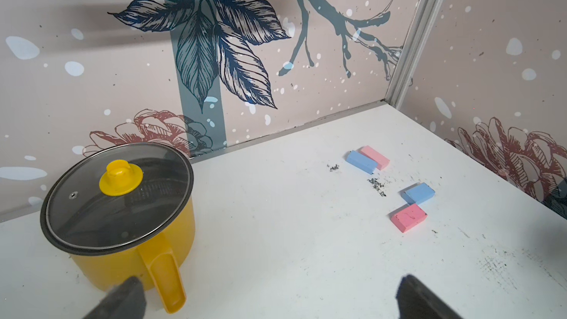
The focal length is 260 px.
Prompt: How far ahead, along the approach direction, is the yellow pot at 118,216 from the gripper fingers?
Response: 166 mm.

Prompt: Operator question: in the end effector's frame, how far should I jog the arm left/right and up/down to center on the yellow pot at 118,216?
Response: Left: 172 mm and down: 119 mm.

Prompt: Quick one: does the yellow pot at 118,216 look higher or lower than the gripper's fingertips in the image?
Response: Higher.

